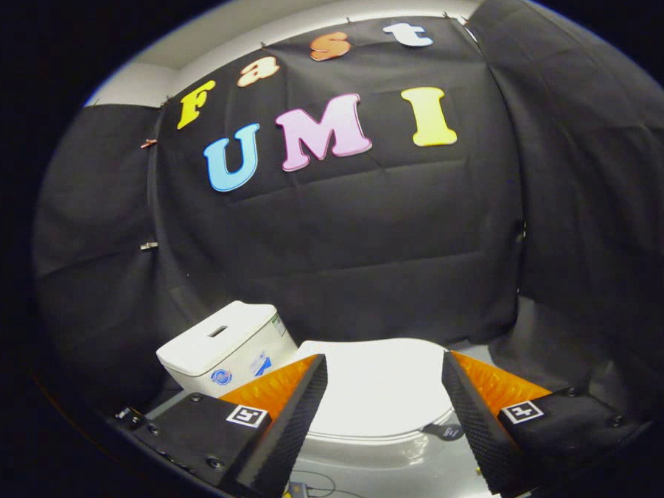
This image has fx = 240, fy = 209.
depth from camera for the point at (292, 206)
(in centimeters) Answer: In camera coordinates, the point at (292, 206) has a depth of 97 cm.
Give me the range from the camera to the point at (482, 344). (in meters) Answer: The point at (482, 344) sits 1.00 m from the camera.
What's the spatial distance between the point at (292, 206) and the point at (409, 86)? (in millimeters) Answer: Measured point to point, the point at (292, 206) and the point at (409, 86) are 761 mm apart.
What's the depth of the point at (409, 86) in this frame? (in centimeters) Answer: The point at (409, 86) lies at roughly 71 cm from the camera.
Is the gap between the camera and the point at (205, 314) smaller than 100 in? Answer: yep
